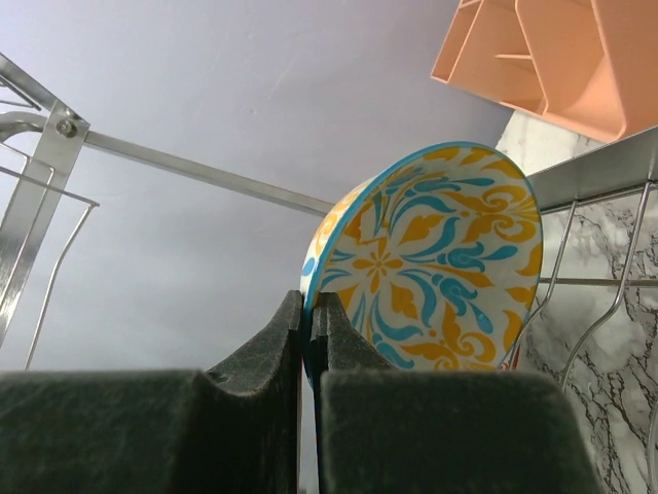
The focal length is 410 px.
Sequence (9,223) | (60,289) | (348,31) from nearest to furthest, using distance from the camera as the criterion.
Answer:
1. (9,223)
2. (348,31)
3. (60,289)

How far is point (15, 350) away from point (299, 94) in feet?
1.90

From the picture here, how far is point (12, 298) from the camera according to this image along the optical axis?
0.28 meters

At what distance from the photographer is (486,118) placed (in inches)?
17.24

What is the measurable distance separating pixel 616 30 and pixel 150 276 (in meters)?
0.54

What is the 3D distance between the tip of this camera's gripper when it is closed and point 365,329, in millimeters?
33

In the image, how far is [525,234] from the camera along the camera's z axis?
180 millimetres

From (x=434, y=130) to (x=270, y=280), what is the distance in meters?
0.28

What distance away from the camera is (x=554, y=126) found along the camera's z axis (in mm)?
315

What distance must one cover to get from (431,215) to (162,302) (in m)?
0.48

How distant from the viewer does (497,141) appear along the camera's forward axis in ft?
1.47

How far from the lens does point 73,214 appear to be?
1.675 ft

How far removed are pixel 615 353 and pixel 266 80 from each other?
387 millimetres

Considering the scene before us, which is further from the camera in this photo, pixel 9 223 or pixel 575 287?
pixel 9 223

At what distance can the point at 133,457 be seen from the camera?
30 millimetres

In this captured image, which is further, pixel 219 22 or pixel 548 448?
pixel 219 22

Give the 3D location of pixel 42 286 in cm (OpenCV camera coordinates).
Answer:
(-40.3, 5.3, 56.0)

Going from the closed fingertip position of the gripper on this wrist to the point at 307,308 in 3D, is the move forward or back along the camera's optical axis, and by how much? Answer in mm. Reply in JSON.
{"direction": "back", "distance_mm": 27}

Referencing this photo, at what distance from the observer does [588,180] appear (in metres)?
0.15

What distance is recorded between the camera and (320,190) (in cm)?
47.9

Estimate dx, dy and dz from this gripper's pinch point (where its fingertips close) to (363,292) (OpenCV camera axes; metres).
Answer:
(0.020, 0.000, 0.021)

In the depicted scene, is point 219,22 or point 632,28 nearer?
point 632,28

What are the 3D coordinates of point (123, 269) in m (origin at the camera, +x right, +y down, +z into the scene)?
(-0.279, 0.027, 0.541)

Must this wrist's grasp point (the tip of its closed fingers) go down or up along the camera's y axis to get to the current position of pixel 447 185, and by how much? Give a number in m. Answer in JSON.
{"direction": "up", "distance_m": 0.044}

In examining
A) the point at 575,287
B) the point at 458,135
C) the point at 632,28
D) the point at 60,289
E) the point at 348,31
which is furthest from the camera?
the point at 60,289

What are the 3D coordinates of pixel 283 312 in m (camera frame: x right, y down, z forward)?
(-0.014, 0.019, 0.120)
